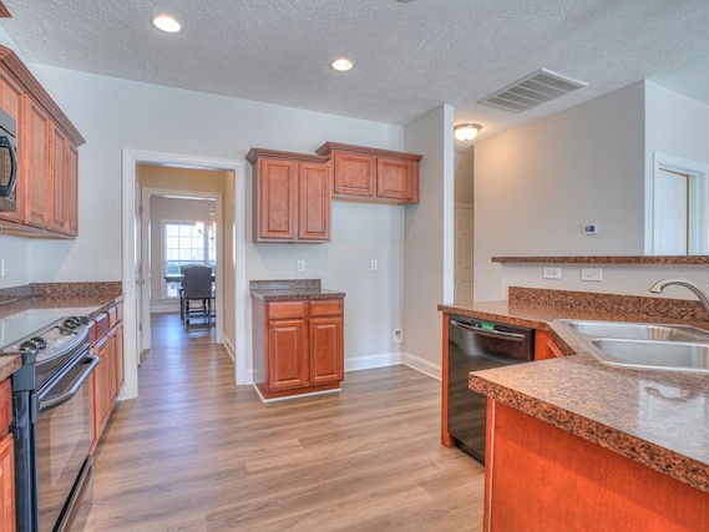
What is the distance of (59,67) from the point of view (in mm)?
3205

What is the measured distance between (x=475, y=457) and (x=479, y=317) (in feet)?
2.83

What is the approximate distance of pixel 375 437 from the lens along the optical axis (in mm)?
2623

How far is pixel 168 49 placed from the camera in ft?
9.44

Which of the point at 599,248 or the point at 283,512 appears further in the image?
the point at 599,248

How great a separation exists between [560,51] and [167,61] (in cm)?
290

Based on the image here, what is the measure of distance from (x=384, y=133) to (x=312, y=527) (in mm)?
3739

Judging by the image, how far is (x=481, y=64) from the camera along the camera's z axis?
3.04 meters

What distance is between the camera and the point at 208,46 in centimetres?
283

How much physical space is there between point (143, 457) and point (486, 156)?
452cm

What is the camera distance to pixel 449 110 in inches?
153

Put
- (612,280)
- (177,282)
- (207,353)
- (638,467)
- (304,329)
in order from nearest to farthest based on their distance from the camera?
1. (638,467)
2. (612,280)
3. (304,329)
4. (207,353)
5. (177,282)

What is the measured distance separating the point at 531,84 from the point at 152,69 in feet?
10.1

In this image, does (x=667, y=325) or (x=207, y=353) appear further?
(x=207, y=353)

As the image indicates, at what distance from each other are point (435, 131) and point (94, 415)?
11.6ft

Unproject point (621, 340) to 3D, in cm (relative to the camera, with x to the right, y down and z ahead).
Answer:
(96, 27, 141)

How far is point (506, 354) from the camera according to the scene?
1973 millimetres

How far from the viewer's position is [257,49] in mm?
2863

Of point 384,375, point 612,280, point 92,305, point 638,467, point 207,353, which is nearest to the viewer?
point 638,467

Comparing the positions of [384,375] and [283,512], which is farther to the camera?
[384,375]

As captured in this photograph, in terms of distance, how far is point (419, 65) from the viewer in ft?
10.1

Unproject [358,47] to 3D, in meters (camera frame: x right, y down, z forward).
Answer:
(0.03, -1.54, 2.84)

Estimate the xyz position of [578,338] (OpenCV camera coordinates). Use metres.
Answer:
(0.80, 0.26, 1.40)
